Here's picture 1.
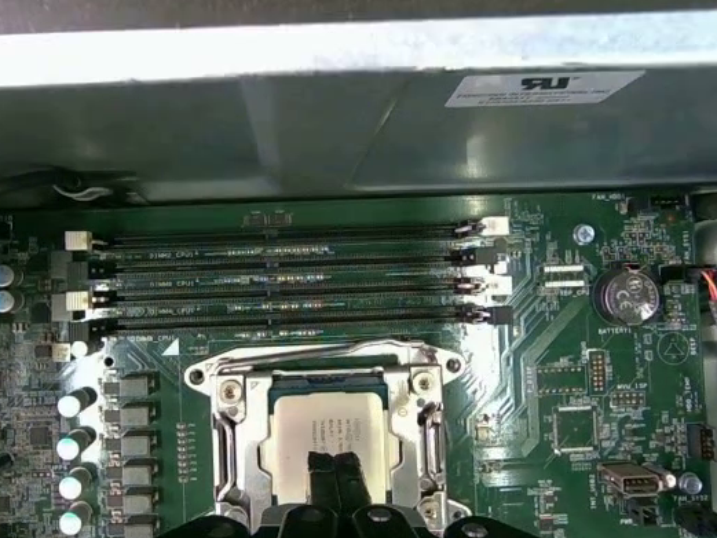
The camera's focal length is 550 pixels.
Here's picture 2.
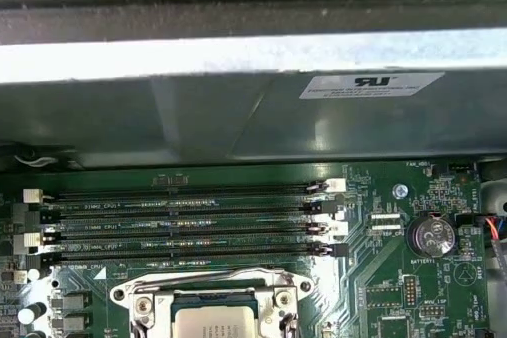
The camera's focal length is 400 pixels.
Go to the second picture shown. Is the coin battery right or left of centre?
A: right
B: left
A
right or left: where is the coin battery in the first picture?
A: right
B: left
A
